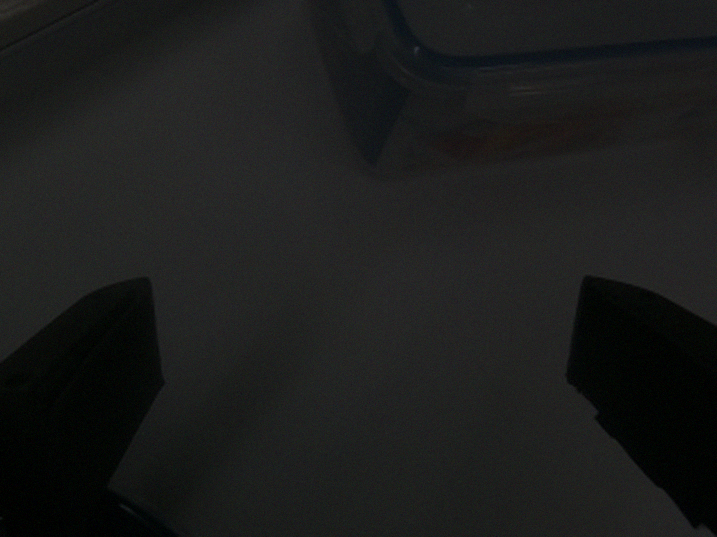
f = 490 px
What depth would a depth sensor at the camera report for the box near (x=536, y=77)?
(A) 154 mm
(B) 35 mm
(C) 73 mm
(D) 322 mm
A
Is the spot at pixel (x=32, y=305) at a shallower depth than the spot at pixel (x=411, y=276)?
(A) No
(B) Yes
B
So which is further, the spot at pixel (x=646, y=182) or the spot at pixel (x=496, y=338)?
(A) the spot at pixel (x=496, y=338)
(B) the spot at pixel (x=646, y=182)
B
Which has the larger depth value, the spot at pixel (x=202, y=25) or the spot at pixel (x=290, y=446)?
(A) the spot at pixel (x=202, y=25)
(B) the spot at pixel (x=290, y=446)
A
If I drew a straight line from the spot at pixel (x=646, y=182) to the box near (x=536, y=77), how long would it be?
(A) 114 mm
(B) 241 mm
A
